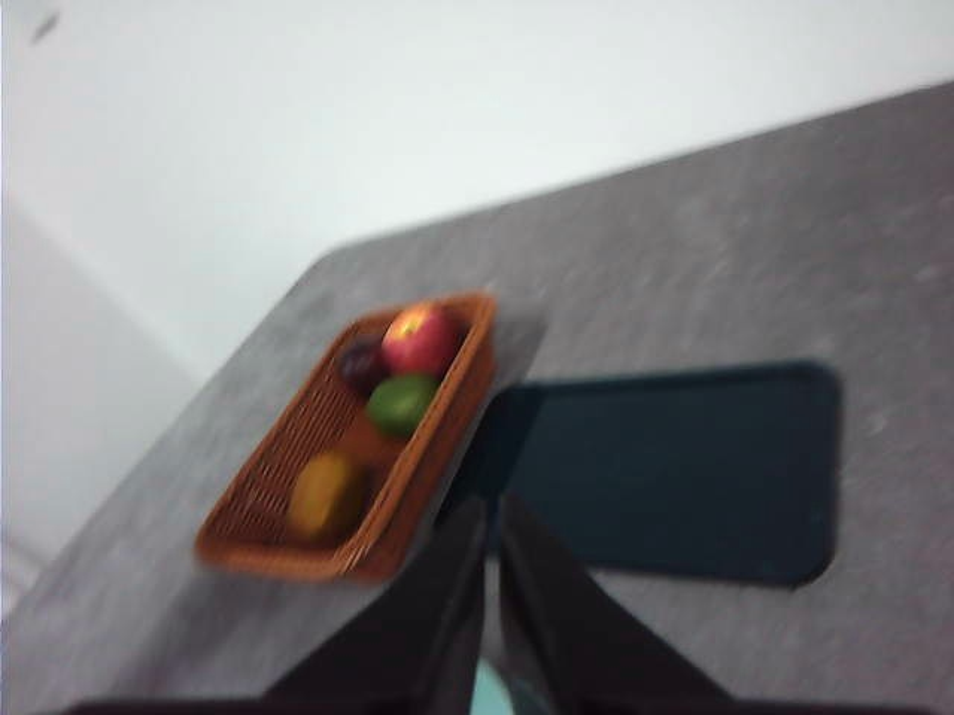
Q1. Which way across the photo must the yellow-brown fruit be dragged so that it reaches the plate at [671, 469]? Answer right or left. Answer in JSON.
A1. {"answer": "right"}

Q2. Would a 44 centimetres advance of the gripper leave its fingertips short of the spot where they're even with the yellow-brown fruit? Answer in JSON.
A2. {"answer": false}

